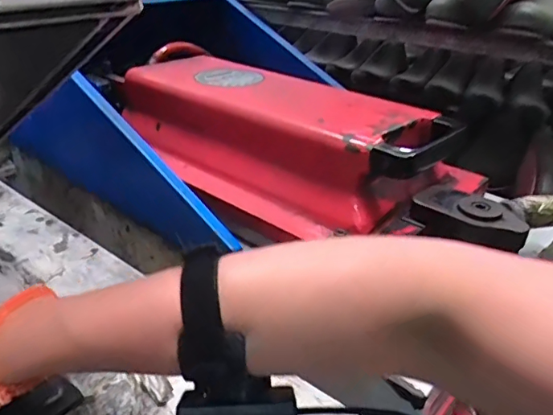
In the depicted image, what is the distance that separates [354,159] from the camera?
0.500 metres

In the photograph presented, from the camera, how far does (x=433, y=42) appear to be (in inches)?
29.29

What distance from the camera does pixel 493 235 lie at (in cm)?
50.3

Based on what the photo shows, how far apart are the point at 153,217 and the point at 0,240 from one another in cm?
17.4

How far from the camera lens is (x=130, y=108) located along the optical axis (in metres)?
0.735

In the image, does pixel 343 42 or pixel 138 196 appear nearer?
pixel 138 196

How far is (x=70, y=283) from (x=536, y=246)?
0.518 metres

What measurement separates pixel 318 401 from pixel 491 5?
1.828 ft

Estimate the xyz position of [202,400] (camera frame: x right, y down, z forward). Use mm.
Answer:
(-42, 111, 289)

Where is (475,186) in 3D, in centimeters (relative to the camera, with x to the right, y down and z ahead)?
(25.2, -2.6, 63.6)

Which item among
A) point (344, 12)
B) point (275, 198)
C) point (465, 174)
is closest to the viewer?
point (275, 198)

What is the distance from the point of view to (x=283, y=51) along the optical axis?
2.823ft

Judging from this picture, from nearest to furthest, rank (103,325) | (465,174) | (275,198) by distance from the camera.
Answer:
(103,325), (275,198), (465,174)

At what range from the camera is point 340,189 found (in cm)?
51.1

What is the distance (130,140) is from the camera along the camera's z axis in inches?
22.28

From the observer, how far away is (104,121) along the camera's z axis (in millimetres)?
589

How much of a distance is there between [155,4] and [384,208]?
0.745 metres

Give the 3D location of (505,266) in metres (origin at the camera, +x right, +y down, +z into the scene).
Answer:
(0.120, 0.031, 0.263)

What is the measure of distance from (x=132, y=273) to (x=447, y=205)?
13.17 inches

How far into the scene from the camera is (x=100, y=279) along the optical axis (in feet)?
1.669

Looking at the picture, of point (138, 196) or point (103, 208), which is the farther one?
point (103, 208)

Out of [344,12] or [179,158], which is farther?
[344,12]

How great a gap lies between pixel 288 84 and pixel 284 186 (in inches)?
7.36
